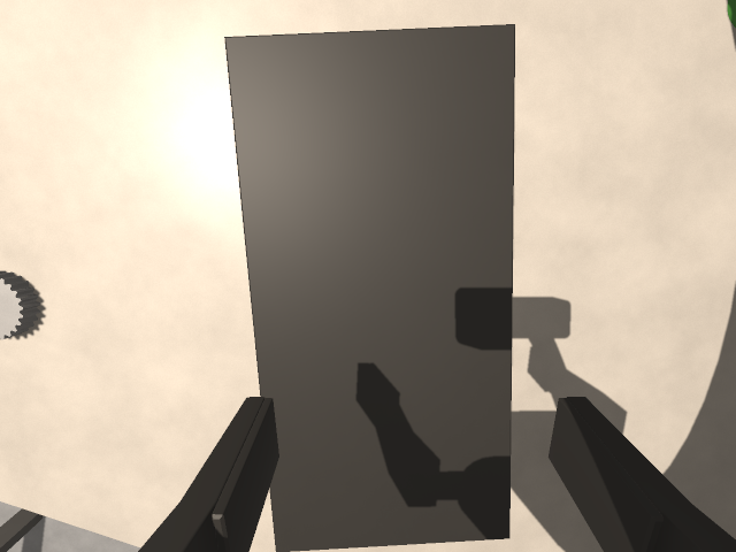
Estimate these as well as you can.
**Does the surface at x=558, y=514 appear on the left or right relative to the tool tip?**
right

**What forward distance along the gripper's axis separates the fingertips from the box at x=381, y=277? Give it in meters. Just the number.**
0.075

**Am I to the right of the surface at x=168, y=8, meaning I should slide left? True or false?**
true

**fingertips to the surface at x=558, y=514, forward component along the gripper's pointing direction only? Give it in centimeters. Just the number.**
13.7

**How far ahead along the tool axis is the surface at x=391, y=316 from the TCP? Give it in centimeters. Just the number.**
7.2

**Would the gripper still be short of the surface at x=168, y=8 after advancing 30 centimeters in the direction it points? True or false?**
false

